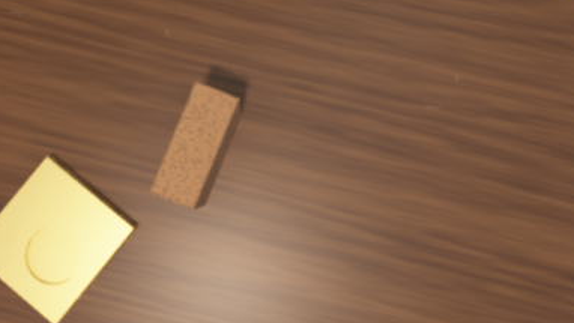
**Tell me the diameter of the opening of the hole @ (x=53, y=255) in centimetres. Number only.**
3

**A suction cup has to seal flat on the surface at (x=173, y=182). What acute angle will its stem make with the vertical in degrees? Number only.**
0

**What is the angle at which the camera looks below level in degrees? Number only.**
86

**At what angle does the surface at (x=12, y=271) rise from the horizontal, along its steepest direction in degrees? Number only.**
0

